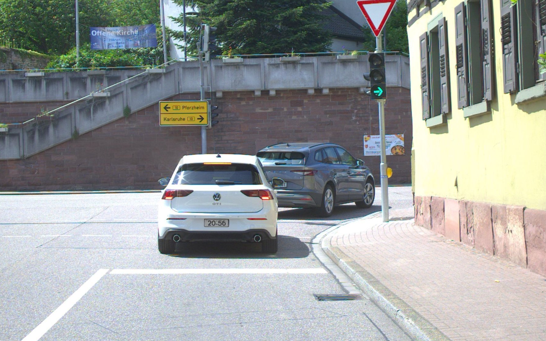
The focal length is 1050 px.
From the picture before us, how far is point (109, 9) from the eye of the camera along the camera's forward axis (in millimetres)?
63776

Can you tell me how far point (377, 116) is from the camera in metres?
44.1

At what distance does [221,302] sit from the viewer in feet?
33.9

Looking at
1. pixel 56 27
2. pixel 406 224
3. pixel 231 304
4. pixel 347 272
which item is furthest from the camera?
pixel 56 27

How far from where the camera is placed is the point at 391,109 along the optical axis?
44084 mm

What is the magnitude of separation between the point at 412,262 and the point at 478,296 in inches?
127

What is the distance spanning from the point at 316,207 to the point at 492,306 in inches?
537

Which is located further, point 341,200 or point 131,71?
point 131,71

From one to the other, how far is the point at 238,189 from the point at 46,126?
30226mm

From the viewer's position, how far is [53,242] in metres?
17.0

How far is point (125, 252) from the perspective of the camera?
607 inches

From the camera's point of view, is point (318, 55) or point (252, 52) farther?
point (252, 52)

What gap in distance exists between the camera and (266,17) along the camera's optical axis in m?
49.1

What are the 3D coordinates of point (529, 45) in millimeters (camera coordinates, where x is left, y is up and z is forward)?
(-2742, 1324, 11239)

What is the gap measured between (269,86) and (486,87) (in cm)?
2973

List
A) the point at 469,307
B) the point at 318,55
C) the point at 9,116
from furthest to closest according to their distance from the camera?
the point at 9,116, the point at 318,55, the point at 469,307

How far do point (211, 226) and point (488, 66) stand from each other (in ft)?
14.2

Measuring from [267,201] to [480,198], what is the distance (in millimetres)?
2923

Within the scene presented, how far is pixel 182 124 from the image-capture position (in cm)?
4306

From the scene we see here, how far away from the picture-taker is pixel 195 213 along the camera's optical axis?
14.6 metres

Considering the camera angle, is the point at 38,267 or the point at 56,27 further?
the point at 56,27

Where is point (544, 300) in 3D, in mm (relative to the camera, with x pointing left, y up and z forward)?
(-2418, -1147, 9404)

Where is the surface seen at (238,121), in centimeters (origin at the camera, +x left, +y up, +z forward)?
(145, 201, 4385)
